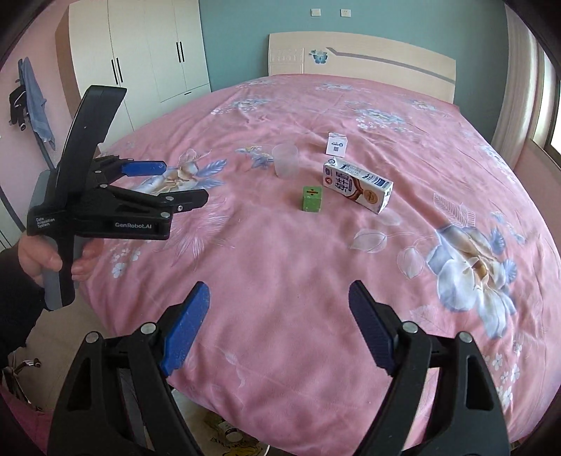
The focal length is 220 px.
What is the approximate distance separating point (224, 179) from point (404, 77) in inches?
74.17

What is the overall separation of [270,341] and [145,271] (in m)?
0.20

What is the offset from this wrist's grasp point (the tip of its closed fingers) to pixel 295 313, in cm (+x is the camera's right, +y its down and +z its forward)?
(1.7, 5.2, 8.7)

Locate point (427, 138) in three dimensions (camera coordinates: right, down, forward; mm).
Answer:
(515, -315, 561)

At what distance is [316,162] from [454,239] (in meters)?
0.31

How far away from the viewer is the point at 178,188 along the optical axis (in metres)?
0.40

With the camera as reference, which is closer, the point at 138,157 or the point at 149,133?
the point at 138,157

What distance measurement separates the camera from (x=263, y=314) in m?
0.22

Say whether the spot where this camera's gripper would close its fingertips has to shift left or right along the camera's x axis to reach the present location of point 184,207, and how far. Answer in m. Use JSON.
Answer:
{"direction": "left", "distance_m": 0.079}

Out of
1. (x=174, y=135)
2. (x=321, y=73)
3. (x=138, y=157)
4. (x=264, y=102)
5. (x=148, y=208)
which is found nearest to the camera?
(x=148, y=208)

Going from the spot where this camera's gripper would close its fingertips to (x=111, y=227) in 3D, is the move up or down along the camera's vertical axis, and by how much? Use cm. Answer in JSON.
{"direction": "up", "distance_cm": 3.8}

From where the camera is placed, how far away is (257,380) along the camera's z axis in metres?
0.17

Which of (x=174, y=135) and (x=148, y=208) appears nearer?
(x=148, y=208)

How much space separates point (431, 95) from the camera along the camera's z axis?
122.3 cm

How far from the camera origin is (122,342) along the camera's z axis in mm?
62

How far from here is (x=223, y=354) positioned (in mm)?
188

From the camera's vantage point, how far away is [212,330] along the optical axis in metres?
0.20

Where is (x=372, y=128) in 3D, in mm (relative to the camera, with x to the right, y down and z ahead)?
(304, -327, 590)

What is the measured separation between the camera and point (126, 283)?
0.823 ft

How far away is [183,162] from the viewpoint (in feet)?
1.58

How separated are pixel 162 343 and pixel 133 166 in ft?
0.68

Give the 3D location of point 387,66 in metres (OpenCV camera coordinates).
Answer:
(0.930, -1.393, 1.259)

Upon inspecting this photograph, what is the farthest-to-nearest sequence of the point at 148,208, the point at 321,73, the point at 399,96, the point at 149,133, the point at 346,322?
the point at 321,73 > the point at 399,96 > the point at 149,133 > the point at 346,322 > the point at 148,208

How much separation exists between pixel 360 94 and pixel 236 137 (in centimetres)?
92.6

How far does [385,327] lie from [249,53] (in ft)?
8.37

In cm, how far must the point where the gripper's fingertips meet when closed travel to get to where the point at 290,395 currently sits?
12.4

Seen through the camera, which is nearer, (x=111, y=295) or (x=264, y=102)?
(x=111, y=295)
